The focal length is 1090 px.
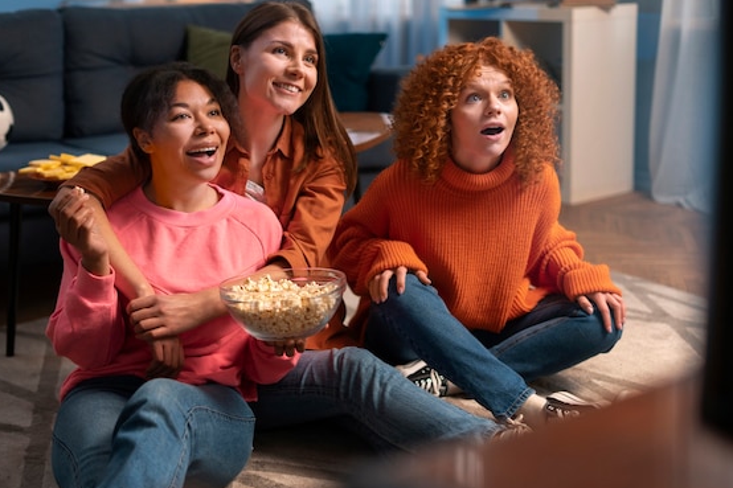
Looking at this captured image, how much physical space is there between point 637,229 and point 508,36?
1.10 meters

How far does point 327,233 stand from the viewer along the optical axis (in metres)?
2.08

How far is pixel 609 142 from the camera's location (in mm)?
4328

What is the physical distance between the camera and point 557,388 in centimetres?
230

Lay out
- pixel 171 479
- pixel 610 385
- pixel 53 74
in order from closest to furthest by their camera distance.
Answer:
pixel 171 479, pixel 610 385, pixel 53 74

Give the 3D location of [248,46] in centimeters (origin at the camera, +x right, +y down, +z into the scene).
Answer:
(-24, -39, 219)

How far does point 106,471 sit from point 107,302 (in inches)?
12.2

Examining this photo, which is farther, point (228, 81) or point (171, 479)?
point (228, 81)

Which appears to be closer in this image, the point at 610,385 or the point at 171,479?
the point at 171,479

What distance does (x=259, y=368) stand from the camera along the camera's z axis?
184 cm

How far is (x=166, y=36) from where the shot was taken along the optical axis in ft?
12.5

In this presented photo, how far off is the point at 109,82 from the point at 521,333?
6.65ft

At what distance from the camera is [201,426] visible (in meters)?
1.68

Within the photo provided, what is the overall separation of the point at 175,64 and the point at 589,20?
8.29ft

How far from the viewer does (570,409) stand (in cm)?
198

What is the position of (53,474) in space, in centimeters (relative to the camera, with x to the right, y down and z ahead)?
(-52, 39, 183)

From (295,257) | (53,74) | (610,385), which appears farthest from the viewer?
(53,74)

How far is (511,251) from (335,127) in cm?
43

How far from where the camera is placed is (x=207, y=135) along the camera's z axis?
1.86 meters

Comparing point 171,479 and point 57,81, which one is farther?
point 57,81

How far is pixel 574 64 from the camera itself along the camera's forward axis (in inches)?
163

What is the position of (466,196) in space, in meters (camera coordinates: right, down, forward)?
(0.20, -0.09, 2.16)

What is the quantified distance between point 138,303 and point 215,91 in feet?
1.35
